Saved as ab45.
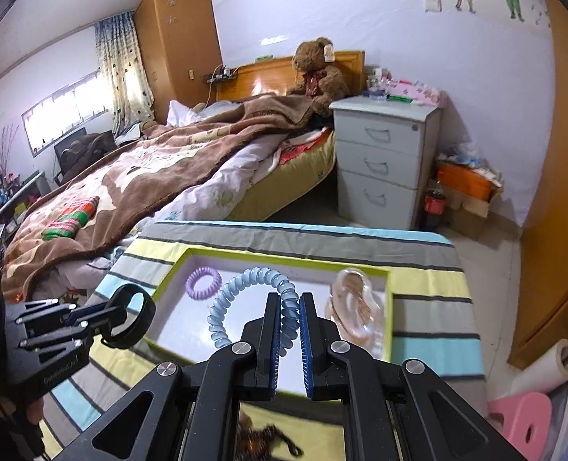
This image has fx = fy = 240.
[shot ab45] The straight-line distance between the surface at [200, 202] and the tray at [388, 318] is 0.585 m.
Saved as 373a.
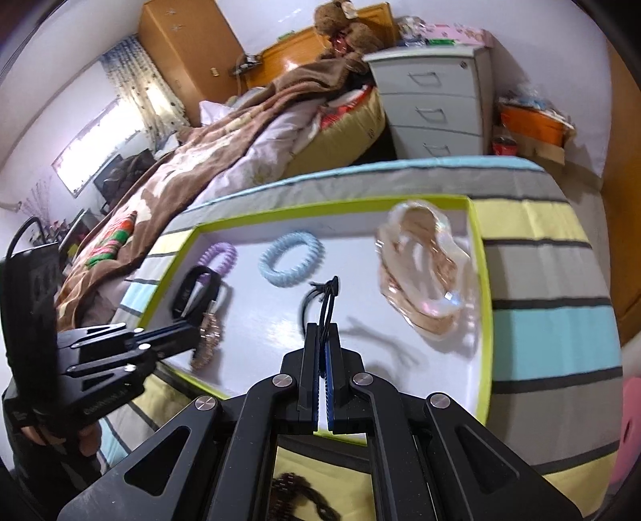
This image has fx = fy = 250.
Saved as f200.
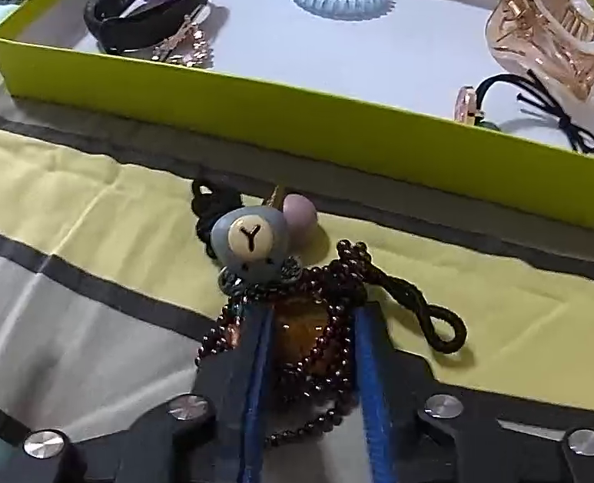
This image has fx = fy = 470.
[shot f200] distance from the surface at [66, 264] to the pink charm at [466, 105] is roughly 0.147 m
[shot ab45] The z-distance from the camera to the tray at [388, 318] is 0.209 m.
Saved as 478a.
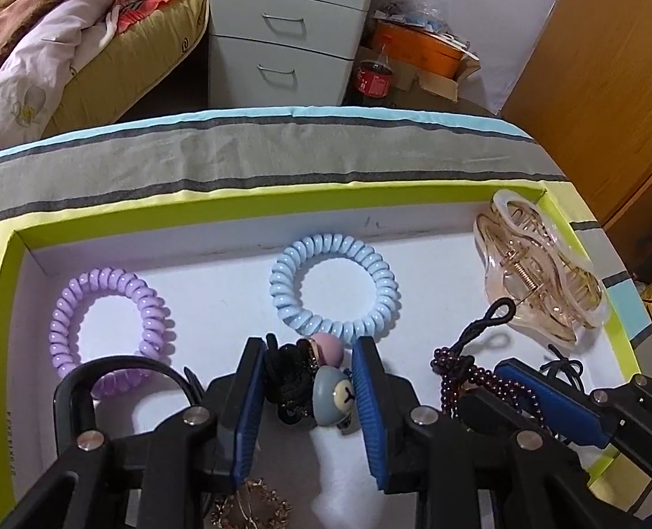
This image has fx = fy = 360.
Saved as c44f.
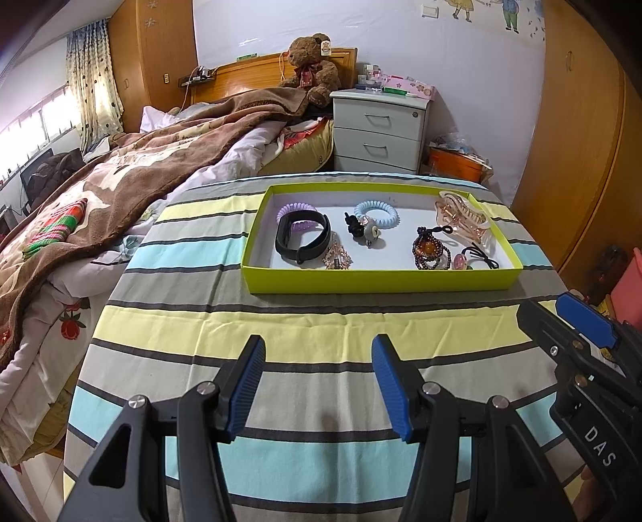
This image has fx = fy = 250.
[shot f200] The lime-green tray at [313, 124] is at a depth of 0.148 m.
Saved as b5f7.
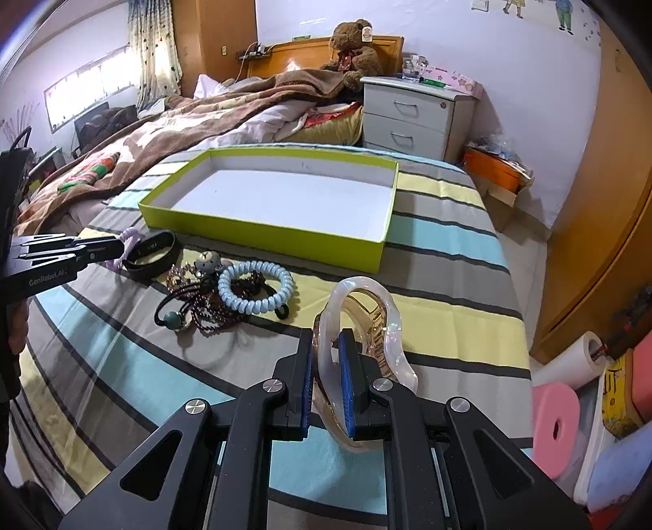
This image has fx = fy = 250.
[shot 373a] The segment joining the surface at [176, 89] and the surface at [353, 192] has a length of 2.663 m.
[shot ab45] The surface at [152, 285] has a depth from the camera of 0.332 m.
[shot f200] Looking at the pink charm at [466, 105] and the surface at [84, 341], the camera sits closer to the surface at [84, 341].
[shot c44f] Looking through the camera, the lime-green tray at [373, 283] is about 0.206 m away.
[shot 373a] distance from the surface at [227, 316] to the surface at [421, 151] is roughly 0.951 m
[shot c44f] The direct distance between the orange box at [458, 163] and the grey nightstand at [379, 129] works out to 0.457 m.
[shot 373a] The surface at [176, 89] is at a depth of 1.659 m.
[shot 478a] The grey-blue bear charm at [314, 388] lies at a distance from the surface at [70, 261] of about 0.111 m.
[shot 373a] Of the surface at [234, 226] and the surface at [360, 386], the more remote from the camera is the surface at [234, 226].
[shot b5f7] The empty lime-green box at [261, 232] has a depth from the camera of 0.200 m.
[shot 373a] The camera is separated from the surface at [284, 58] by 1.259 m.
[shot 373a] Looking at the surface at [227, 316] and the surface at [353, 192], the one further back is the surface at [353, 192].
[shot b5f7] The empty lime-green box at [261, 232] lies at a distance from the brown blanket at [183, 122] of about 1.137 m.
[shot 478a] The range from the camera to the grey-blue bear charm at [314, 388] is 0.112 m.
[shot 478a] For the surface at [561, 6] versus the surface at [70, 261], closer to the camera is the surface at [70, 261].
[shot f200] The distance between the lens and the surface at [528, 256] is 0.141 m.
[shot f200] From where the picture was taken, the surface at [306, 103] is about 0.140 m away.
